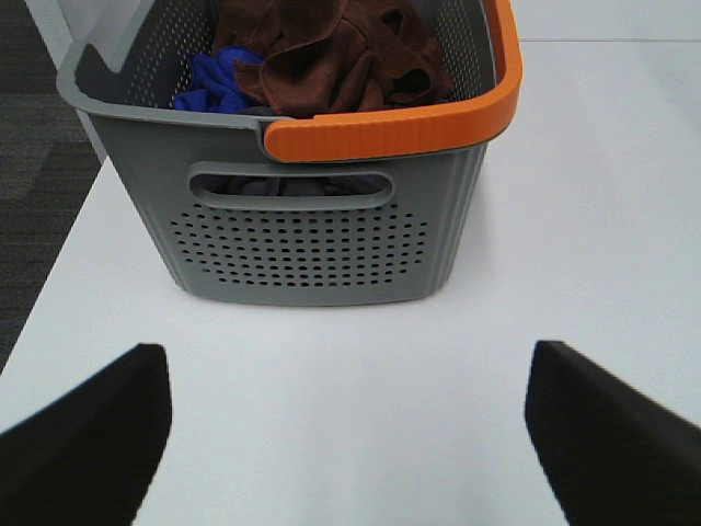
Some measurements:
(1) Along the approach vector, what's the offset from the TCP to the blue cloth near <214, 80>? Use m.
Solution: approx. 0.402 meters
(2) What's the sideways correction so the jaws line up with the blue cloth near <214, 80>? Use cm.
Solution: left 11.4 centimeters
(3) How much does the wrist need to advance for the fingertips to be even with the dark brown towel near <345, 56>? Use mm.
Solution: approx. 346 millimeters
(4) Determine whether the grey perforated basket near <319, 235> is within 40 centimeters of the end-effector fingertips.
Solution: yes
